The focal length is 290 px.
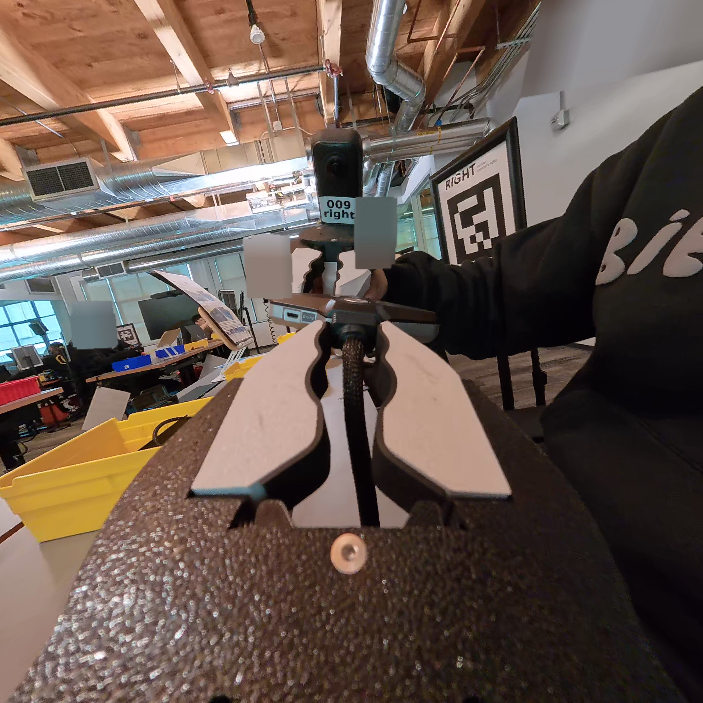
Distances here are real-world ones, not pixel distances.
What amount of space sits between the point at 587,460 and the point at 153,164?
4319 millimetres

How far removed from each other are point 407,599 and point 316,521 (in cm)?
33.0

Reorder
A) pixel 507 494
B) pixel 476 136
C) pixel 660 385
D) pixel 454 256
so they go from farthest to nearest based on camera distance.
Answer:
pixel 476 136
pixel 454 256
pixel 660 385
pixel 507 494

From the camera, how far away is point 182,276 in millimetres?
1410

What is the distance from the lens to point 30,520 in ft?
1.282

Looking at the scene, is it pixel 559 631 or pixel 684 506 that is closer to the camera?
pixel 559 631

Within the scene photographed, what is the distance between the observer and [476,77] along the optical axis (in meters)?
3.551

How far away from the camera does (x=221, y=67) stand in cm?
297.4

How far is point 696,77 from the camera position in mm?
1729

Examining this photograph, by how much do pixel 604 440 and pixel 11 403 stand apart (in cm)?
247.4

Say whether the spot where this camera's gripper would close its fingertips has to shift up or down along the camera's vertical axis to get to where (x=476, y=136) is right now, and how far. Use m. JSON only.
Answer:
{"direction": "up", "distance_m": 2.516}

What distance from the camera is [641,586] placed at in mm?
196

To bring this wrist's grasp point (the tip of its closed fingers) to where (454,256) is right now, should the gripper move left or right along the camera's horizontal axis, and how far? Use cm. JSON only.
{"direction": "right", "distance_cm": 25.6}

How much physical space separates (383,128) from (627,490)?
4.598 metres

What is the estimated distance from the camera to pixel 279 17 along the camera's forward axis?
259.4cm

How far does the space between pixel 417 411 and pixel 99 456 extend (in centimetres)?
65.7

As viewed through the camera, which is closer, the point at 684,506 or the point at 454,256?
the point at 684,506

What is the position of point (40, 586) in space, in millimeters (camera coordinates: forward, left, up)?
(326, 344, -259)

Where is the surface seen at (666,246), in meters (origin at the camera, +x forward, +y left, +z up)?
(0.224, -0.240, 0.080)

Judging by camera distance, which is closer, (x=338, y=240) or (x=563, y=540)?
(x=563, y=540)

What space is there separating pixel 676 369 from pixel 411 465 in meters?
0.257

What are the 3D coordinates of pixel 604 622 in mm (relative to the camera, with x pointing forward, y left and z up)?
(45, -38, -41)

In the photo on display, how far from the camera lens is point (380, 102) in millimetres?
3585

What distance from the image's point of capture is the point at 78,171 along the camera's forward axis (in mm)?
3057

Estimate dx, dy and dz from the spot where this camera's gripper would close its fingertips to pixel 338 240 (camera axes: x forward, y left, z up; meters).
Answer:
(0.136, 0.012, 0.094)

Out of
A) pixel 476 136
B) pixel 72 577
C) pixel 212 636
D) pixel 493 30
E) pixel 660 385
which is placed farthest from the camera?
pixel 476 136

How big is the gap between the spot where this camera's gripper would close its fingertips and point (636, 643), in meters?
0.121
